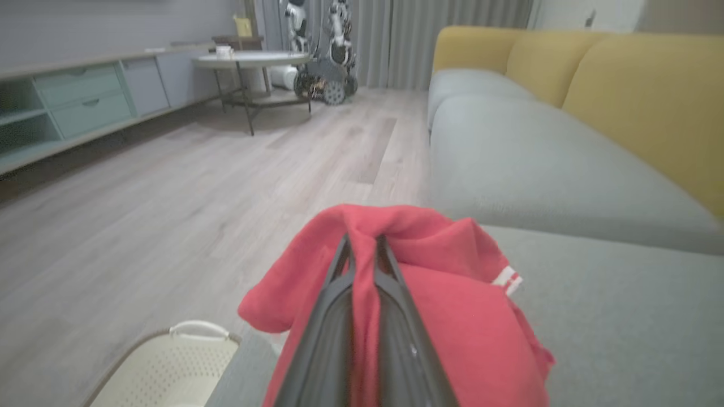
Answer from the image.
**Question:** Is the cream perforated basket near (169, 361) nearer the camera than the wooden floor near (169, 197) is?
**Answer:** yep

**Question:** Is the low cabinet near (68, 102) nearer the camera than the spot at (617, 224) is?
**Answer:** nope

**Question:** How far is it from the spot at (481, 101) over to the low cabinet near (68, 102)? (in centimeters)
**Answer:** 194.1 cm

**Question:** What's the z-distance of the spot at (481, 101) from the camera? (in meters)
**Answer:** 1.232 m

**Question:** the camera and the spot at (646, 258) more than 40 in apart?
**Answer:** nope

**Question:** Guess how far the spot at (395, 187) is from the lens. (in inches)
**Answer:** 51.2 in

